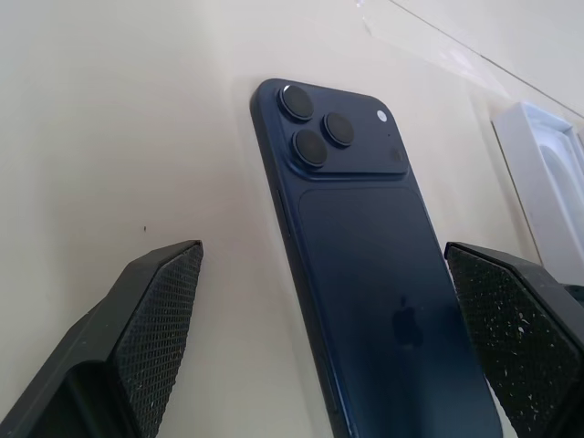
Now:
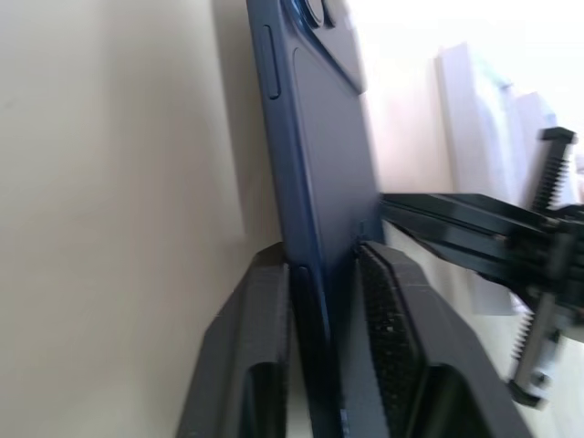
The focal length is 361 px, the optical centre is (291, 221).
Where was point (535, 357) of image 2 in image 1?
out of view
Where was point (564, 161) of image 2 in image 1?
out of view
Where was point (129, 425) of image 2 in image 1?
out of view
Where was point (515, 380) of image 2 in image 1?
out of view
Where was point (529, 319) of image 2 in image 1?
out of view
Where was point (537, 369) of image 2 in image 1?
out of view
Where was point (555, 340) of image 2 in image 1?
out of view
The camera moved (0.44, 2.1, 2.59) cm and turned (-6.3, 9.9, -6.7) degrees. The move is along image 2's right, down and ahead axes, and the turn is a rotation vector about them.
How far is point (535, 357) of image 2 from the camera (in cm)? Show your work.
Same point in image 1: out of view, so can't triangulate
Estimated depth ≈ 14.1 cm
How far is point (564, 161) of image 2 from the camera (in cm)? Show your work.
Same point in image 1: out of view, so can't triangulate
Estimated depth ≈ 16.6 cm
